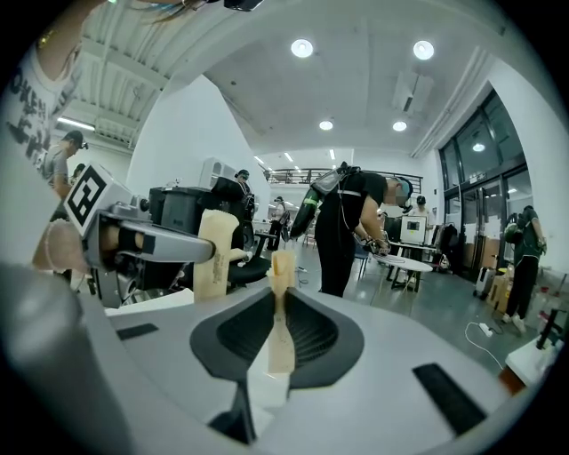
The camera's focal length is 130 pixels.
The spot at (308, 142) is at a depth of 598.1 centimeters.
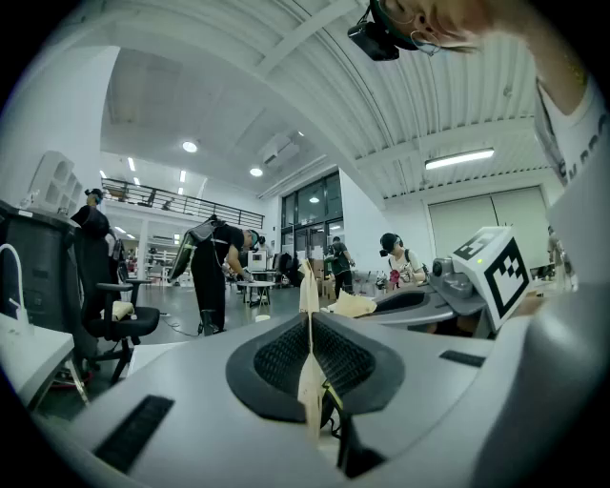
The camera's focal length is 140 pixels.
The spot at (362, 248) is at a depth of 379.6 centimeters.
